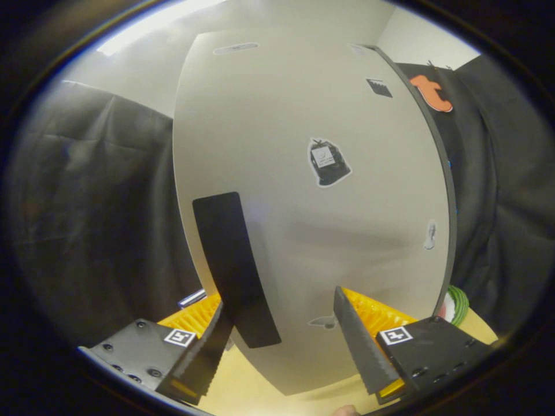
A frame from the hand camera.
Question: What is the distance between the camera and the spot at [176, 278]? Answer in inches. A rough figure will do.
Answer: 29 inches from the camera.

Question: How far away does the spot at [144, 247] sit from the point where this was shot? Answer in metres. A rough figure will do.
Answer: It's roughly 0.63 metres from the lens.

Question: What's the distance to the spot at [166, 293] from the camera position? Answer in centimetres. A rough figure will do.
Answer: About 66 centimetres from the camera.

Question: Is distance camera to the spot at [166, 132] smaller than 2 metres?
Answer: yes

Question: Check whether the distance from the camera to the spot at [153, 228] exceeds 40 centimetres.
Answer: yes

